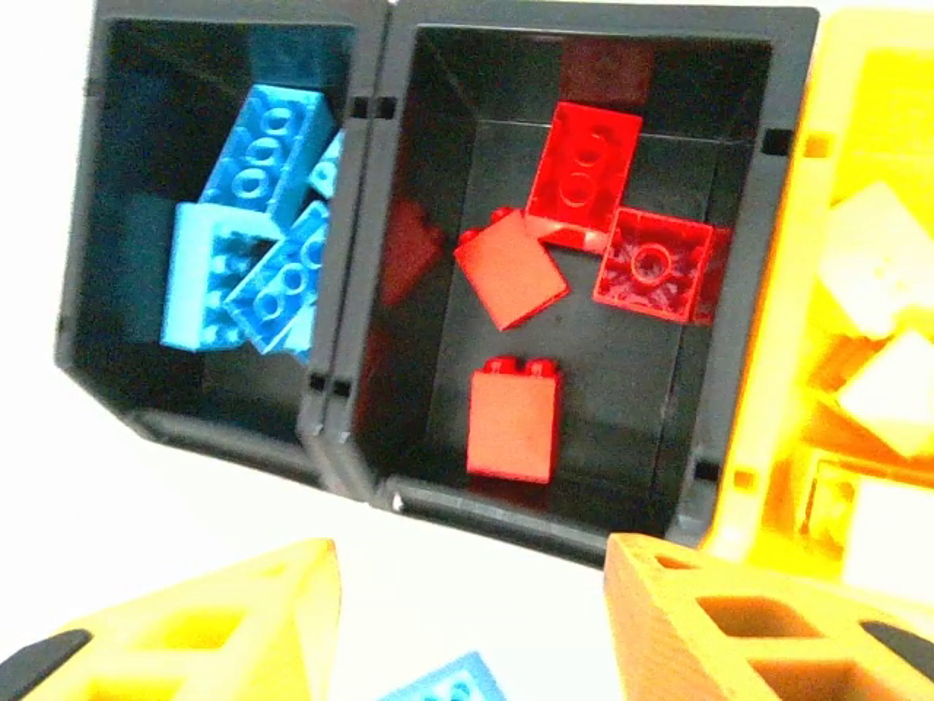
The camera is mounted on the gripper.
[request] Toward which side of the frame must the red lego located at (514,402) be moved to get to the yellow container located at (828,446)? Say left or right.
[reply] right
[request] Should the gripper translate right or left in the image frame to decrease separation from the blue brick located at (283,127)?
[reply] left
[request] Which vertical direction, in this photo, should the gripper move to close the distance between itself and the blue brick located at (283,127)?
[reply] up
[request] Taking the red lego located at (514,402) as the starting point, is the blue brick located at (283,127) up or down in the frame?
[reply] up
